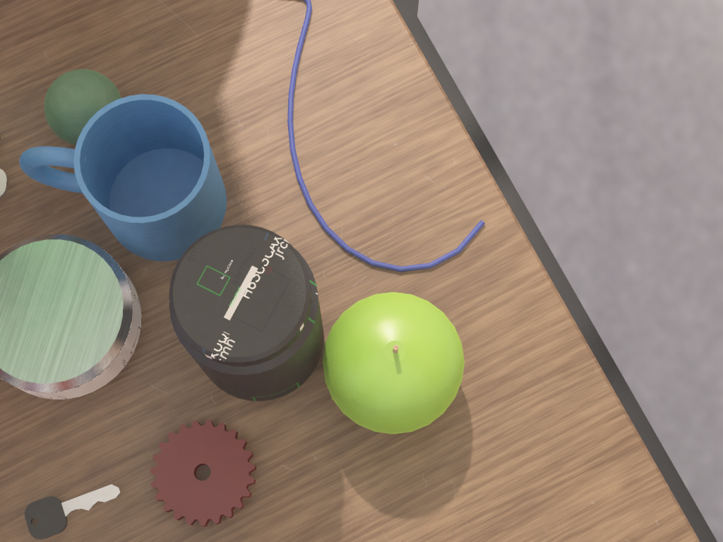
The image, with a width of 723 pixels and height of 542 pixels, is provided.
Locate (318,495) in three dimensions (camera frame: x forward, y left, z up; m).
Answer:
(0.619, 0.023, -0.119)

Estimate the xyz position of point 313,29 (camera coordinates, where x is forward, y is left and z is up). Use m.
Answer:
(0.685, 0.028, 0.142)

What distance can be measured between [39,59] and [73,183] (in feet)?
0.302

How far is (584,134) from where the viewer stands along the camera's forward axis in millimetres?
1193

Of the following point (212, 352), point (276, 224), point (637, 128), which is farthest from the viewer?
point (637, 128)

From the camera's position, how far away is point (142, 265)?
25.59 inches

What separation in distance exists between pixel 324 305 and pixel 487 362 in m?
0.095

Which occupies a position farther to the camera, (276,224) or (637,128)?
(637,128)

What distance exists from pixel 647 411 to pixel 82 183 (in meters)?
1.010

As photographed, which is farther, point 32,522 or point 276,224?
point 276,224

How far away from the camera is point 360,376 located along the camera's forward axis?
57.2cm

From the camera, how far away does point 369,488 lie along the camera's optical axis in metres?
0.620

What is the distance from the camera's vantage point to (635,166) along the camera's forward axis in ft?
3.626

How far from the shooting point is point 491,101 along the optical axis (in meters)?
1.446

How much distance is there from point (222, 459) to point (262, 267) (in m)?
0.135

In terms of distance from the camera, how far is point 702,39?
0.867 meters

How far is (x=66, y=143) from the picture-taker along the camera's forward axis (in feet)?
2.189
